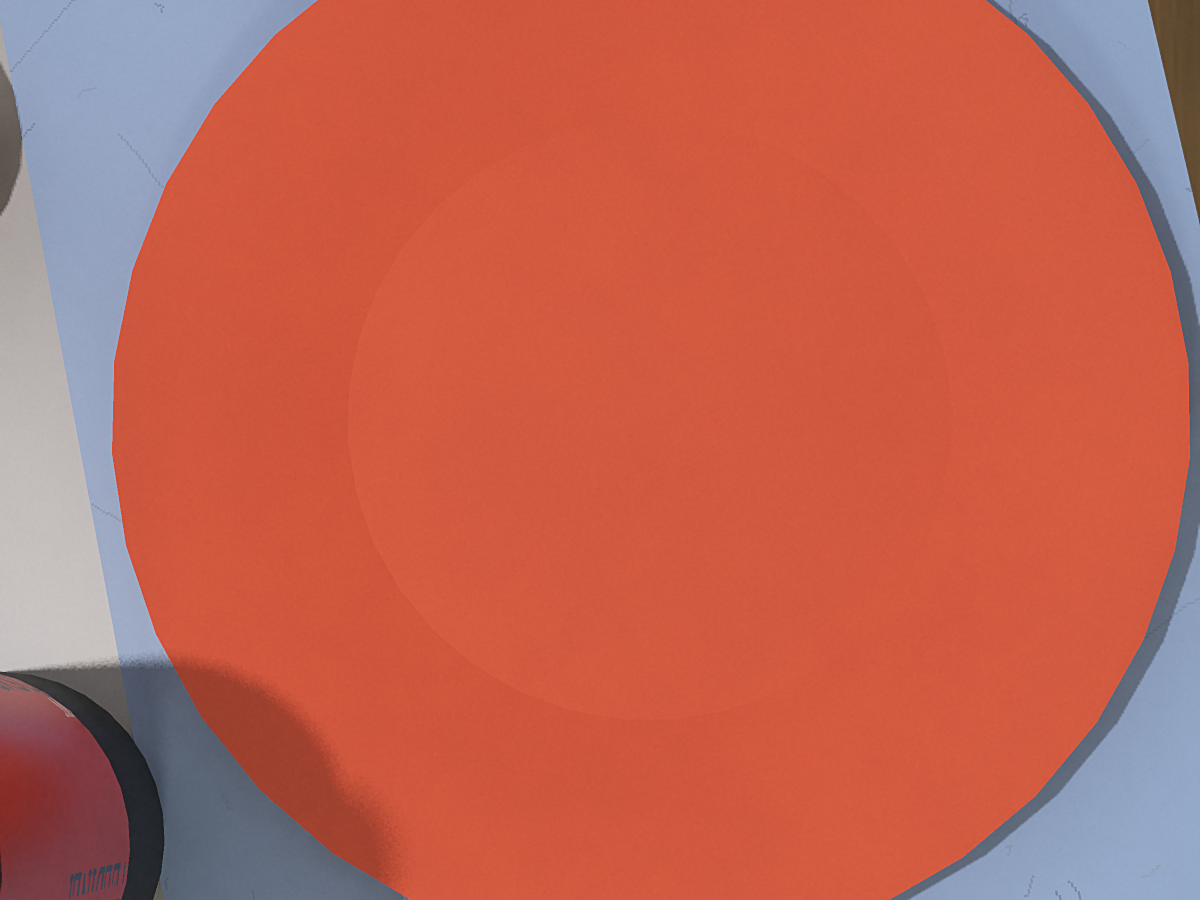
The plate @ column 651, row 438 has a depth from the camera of 24 inches.
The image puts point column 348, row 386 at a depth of 24 inches.
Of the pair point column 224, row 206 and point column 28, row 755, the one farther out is point column 224, row 206.
